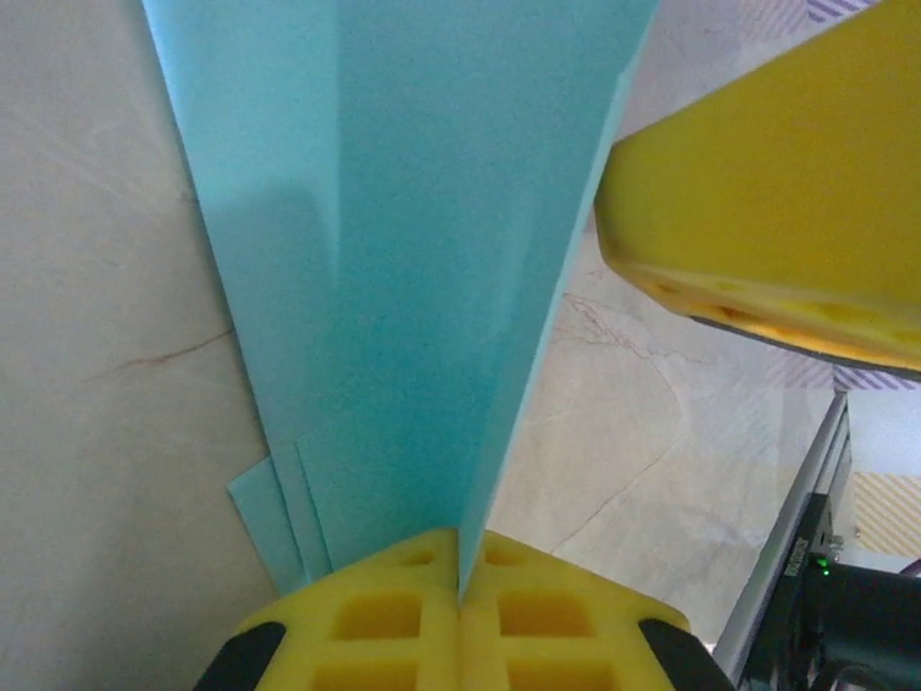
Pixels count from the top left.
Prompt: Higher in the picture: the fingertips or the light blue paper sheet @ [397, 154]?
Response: the light blue paper sheet @ [397, 154]

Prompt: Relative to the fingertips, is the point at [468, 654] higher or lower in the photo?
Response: lower

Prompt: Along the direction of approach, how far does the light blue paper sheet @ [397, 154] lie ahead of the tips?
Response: 0.027m

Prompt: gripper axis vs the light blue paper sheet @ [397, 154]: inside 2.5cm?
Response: no

